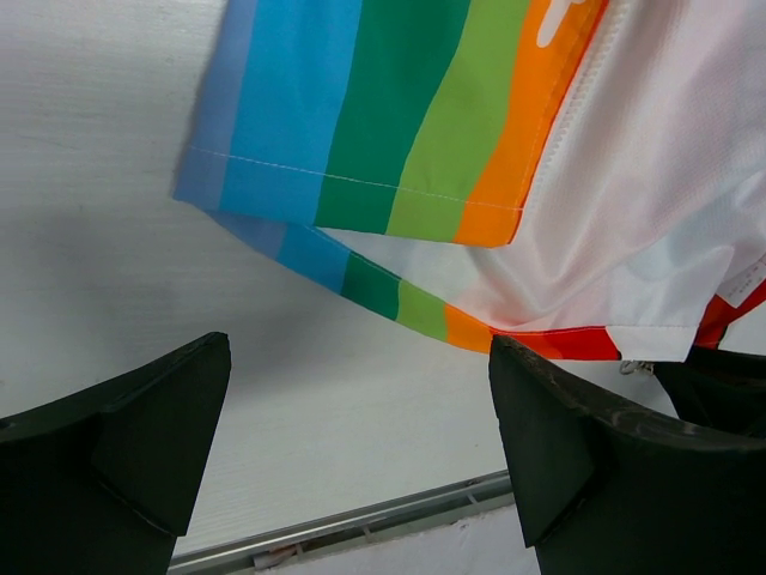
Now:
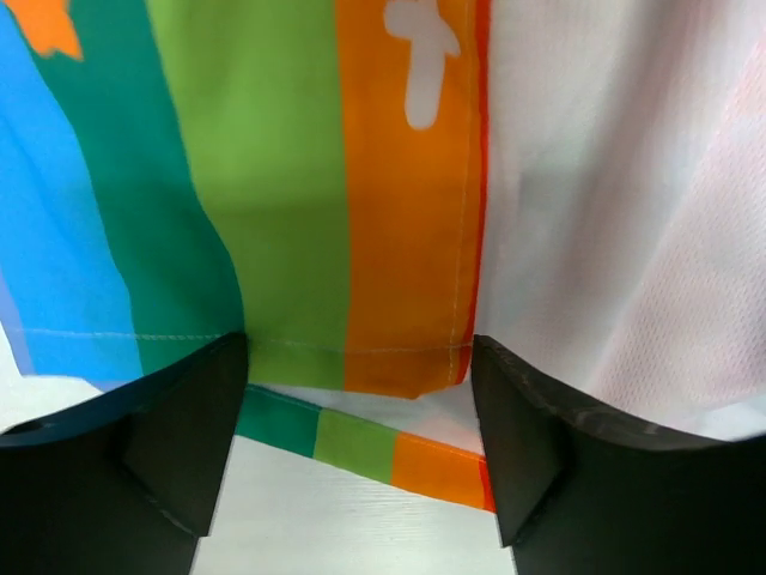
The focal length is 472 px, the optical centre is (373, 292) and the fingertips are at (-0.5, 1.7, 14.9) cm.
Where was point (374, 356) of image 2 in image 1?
[478, 208]
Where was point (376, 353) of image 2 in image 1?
[480, 206]
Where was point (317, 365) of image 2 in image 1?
[437, 217]
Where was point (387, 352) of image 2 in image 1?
[485, 206]
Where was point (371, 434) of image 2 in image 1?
[429, 303]
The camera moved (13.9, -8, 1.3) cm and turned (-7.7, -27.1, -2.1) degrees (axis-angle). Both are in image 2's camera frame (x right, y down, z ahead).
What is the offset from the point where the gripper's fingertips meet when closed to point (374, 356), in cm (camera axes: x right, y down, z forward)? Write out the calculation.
Same point in image 1: (478, 208)
Lens distortion: small
Without the rotation = (478, 208) rotated by (7.7, 27.1, 2.1) degrees = (782, 116)
Shift in x = 782 − 374 = 408 px
Pixels from centre = 782 − 373 = 409 px
Depth = (focal length × move right − pixels from centre × move ahead) / shift = (472 × 13.9 − 409 × 1.3) / 408 = (6560.8 − 531.7) / 408 = 6029.1 / 408 = 14.8 cm
Right of the camera = (x − centre x) × depth / focal length = (374 − 373) × 14.8 / 472 = 0.0 cm
Down from the camera = (y − centre y) × depth / focal length = (356 − 292) × 14.8 / 472 = 2.0 cm
From the fingertips = (right, down, depth) − fingertips = (0.0, 2.0, 14.8) − (-0.5, 1.7, 14.9) = (0.5, 0.3, -0.1) cm
Between the fingers? yes
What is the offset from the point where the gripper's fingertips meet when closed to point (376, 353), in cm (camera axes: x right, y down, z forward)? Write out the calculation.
Same point in image 1: (480, 206)
Lens distortion: small
Without the rotation = (480, 206) rotated by (7.7, 27.1, 2.1) degrees = (785, 113)
Shift in x = 785 − 376 = 409 px
Pixels from centre = 785 − 373 = 412 px
Depth = (focal length × move right − pixels from centre × move ahead) / shift = (472 × 13.9 − 412 × 1.3) / 409 = (6560.8 − 535.6) / 409 = 6025.2 / 409 = 14.7 cm
Right of the camera = (x − centre x) × depth / focal length = (376 − 373) × 14.7 / 472 = 0.1 cm
Down from the camera = (y − centre y) × depth / focal length = (353 − 292) × 14.7 / 472 = 1.9 cm
From the fingertips = (right, down, depth) − fingertips = (0.1, 1.9, 14.7) − (-0.5, 1.7, 14.9) = (0.6, 0.2, -0.2) cm
Between the fingers? yes
